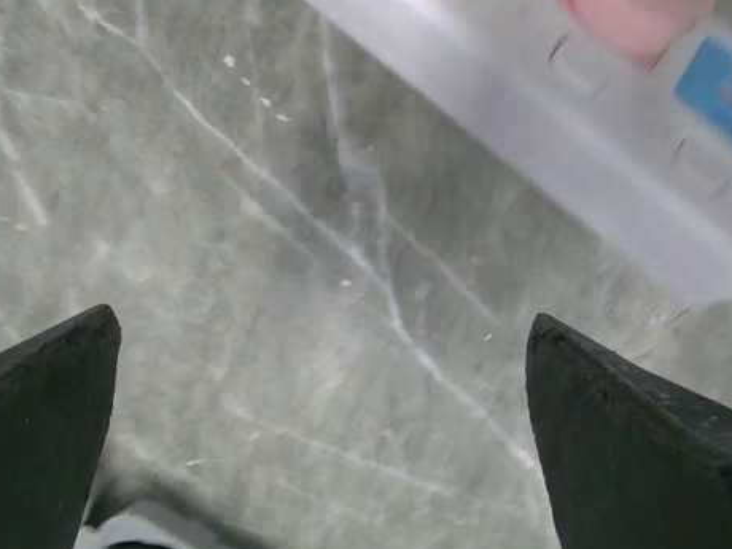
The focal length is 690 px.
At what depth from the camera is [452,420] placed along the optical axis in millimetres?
271

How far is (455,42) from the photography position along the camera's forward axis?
0.570ft

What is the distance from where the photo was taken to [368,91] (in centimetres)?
25.2

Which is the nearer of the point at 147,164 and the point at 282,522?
the point at 147,164

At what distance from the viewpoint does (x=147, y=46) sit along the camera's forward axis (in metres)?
0.259

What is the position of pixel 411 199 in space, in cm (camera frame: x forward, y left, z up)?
(25.7, -1.7, 2.8)

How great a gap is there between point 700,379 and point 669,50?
12.6 cm

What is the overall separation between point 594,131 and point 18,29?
0.733 ft

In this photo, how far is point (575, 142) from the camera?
0.178 meters

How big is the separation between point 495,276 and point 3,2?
8.67 inches

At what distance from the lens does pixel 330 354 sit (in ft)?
0.893

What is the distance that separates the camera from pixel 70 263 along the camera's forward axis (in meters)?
0.279

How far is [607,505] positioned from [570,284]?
0.159 meters

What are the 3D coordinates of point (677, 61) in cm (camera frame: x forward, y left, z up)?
(19.3, -8.8, 6.0)

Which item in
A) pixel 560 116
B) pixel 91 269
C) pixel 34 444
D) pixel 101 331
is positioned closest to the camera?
pixel 34 444

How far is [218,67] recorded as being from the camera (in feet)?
0.843

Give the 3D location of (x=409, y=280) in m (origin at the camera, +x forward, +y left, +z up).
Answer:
(0.263, -0.017, -0.002)

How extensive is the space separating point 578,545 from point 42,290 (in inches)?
9.46

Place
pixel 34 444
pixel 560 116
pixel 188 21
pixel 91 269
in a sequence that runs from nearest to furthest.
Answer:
pixel 34 444 < pixel 560 116 < pixel 188 21 < pixel 91 269

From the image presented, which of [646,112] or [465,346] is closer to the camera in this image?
[646,112]

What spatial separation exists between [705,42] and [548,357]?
125 millimetres

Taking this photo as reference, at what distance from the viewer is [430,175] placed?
0.255 meters

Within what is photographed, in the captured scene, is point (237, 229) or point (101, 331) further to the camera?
point (237, 229)
